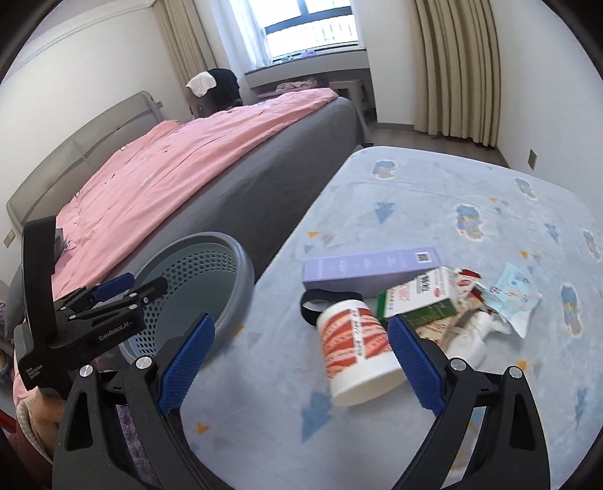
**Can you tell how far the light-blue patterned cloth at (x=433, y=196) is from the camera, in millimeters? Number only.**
352

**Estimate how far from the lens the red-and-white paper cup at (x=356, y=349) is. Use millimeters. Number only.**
161

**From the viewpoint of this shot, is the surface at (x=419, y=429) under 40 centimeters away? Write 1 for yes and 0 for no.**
1

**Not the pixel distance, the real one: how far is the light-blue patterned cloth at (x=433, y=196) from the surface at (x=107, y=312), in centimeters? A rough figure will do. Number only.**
47

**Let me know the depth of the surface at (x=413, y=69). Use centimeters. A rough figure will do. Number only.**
121

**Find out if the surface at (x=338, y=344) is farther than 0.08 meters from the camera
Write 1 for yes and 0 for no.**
1

